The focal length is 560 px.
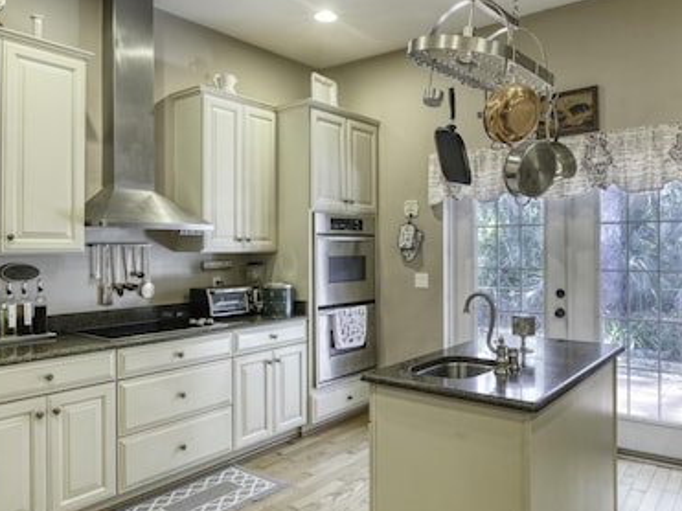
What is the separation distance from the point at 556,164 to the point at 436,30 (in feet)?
2.98

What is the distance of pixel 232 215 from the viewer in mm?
3917

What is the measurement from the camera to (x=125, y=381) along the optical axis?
300 cm

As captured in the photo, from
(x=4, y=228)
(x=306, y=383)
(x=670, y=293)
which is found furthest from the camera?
(x=306, y=383)

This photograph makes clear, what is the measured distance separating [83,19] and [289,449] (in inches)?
118

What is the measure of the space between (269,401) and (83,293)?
134 centimetres

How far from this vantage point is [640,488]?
10.3 feet

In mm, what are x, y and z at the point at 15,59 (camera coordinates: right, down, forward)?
(-1593, -964, 2805)

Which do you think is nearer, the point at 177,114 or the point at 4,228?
the point at 4,228

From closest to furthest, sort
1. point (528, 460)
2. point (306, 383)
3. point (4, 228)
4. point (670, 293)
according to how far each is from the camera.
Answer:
point (528, 460) → point (4, 228) → point (670, 293) → point (306, 383)

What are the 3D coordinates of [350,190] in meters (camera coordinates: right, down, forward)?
(0.08, -0.51, 4.41)

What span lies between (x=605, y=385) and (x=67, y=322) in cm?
290

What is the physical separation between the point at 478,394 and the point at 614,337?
2.16 metres

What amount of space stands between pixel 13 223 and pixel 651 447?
387 cm

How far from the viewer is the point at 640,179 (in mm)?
3336

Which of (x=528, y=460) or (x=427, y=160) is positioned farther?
(x=427, y=160)

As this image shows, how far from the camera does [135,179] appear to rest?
3.49 meters

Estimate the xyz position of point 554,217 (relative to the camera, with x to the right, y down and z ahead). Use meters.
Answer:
(1.45, -0.26, 3.78)

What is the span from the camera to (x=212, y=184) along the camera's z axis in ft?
12.4

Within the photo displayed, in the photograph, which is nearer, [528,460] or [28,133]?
[528,460]

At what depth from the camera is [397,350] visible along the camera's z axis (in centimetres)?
458

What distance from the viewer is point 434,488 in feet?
6.66

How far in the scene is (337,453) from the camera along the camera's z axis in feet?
12.4
